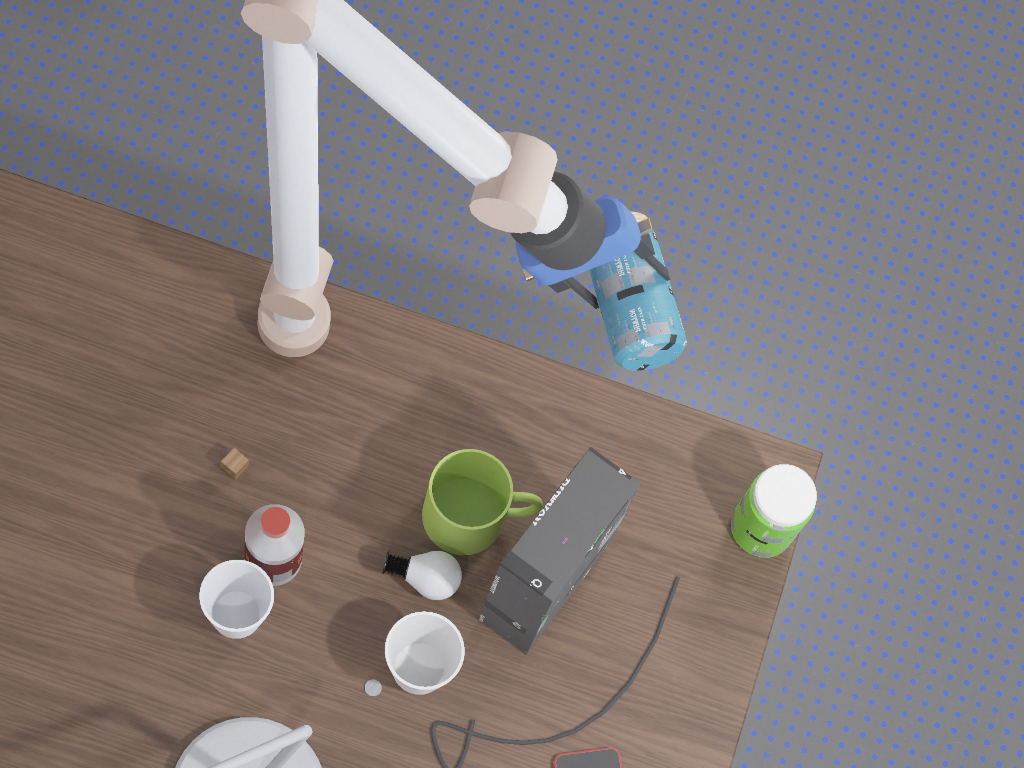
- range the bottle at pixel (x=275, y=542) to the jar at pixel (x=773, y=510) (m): 0.52
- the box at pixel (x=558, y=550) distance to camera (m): 2.40
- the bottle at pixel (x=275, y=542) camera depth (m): 2.48
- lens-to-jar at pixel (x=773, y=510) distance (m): 2.55
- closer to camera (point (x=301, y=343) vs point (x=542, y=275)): point (x=542, y=275)
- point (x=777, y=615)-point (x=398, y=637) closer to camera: point (x=398, y=637)
